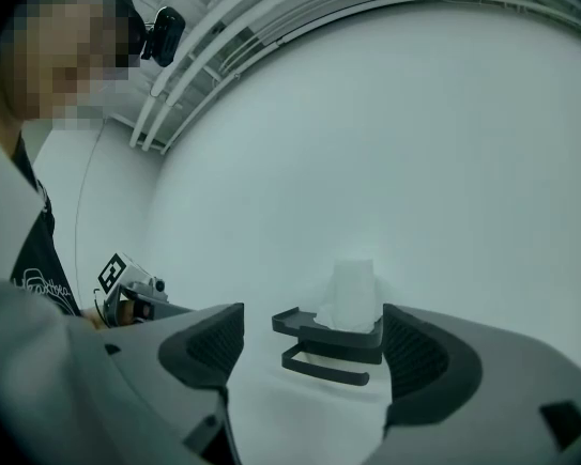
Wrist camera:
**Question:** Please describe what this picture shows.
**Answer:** Two gripper jaws with dark ridged pads face a dark holder with white paper-like material on a pale wall, while a person wearing a dark shirt stands at the left beside a device bearing a black-and-white marker.

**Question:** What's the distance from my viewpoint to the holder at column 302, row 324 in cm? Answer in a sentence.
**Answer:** It's 22.6 centimeters away.

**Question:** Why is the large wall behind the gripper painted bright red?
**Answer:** It is not red; it is pale, nearly white.

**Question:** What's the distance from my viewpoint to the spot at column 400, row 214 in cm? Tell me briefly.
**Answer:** 24.5 centimeters or so.

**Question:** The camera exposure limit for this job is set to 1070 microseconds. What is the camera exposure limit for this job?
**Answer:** 1070 microseconds

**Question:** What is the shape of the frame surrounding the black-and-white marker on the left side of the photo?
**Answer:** Square

